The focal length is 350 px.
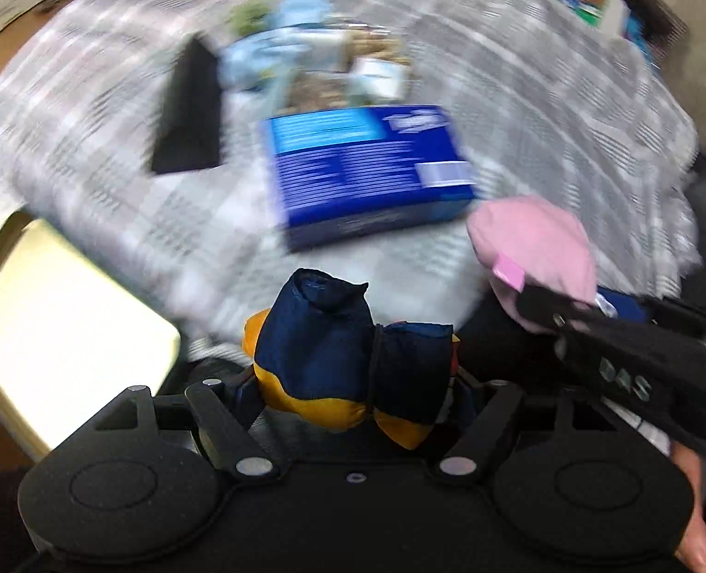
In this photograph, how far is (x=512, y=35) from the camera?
462 millimetres

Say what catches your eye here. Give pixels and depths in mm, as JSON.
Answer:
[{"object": "navy-and-yellow fabric pouch", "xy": [354, 353], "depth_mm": 119}]

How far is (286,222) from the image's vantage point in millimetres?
212

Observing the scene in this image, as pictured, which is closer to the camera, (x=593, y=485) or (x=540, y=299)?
(x=593, y=485)

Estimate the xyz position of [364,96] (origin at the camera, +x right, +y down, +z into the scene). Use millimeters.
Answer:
(10, -162, 263)

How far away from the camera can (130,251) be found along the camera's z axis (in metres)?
0.252

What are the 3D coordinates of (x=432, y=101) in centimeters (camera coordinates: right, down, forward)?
(9.0, -21.1, 34.5)

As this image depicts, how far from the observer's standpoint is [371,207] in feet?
0.734

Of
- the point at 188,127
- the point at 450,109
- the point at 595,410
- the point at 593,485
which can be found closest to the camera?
the point at 593,485

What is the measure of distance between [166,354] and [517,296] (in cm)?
29.2

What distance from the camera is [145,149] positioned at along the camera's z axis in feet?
0.877

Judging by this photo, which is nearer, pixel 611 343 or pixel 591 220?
pixel 611 343

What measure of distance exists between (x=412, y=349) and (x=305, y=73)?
27.6 centimetres

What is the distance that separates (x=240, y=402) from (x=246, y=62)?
0.292 metres

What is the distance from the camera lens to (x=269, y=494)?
0.053 m

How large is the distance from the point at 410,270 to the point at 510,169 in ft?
0.581

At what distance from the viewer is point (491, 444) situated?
66 mm

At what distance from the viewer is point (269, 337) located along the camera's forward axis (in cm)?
12.1
